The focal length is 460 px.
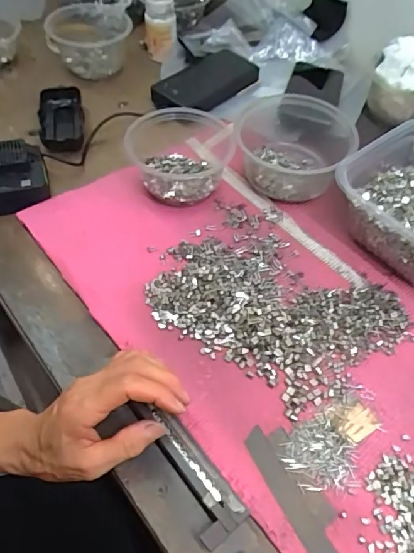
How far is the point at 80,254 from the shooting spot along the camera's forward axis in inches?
18.81

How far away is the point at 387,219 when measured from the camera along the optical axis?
43.5 centimetres

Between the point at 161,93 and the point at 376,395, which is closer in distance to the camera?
the point at 376,395

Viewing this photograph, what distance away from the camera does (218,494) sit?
12.77 inches

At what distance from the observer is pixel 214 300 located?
0.436 m

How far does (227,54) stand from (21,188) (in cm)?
37.7

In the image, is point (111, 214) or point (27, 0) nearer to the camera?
point (111, 214)

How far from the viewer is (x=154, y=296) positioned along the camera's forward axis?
44.6cm

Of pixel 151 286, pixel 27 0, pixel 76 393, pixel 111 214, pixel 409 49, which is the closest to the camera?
pixel 76 393

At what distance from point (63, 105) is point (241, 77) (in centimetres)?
24.3

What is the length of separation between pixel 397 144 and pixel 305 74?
0.299m

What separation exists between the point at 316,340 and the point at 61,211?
30.5cm

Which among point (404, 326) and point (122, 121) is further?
point (122, 121)

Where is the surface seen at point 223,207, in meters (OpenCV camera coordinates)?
(0.019, -0.077, 0.520)

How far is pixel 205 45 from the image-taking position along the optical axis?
686 millimetres

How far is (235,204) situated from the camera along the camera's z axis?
0.528 meters

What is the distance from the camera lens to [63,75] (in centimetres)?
67.3

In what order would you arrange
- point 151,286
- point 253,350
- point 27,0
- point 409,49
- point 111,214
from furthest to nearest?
point 27,0 → point 409,49 → point 111,214 → point 151,286 → point 253,350

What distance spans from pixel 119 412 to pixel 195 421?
0.065m

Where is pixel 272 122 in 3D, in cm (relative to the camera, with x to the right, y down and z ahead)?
(8.2, -19.2, 57.8)

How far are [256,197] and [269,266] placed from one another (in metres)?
0.107

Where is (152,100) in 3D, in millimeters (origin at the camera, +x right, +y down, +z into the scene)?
(-74, -244, 652)

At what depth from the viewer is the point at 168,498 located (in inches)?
13.92
